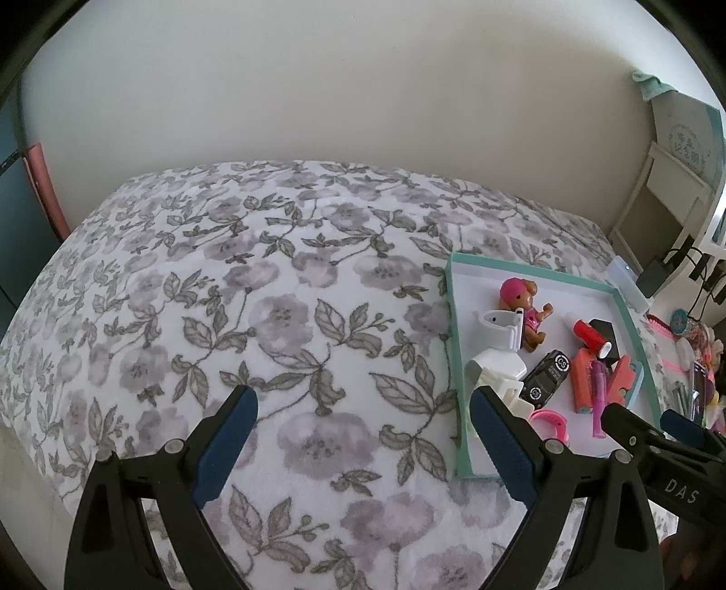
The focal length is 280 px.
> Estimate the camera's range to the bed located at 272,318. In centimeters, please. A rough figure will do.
27 cm
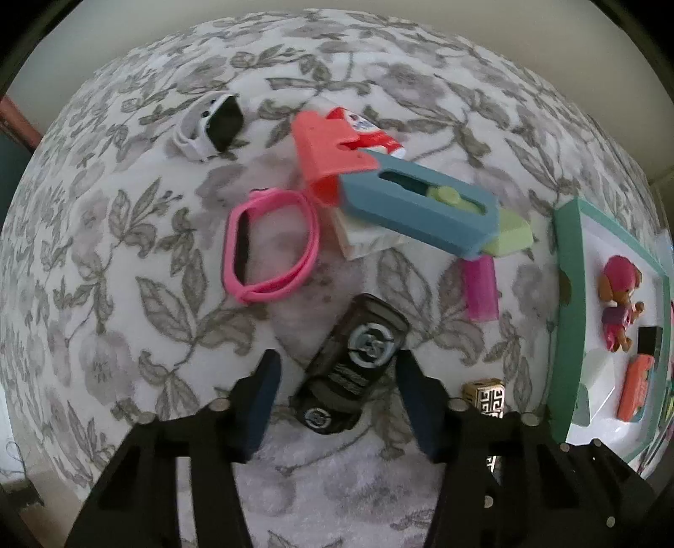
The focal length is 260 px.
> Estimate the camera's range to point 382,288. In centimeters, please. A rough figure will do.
14 cm
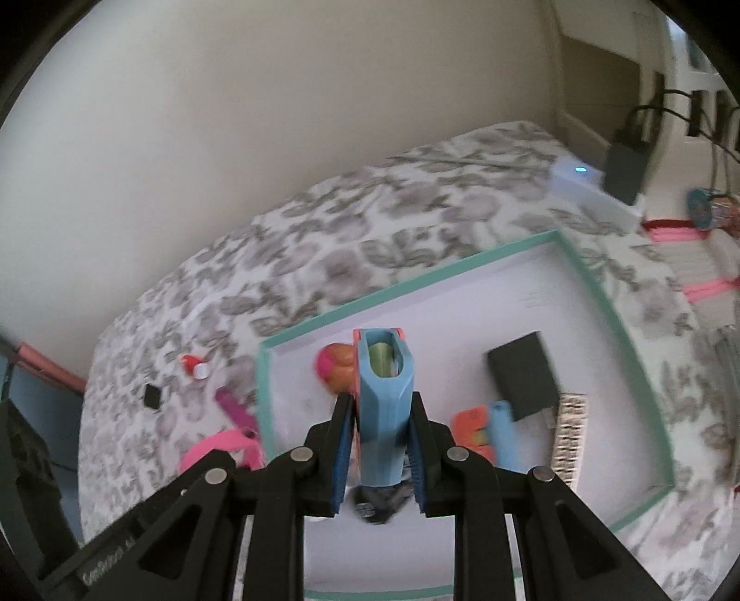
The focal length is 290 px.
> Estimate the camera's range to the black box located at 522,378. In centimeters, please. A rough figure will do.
16 cm
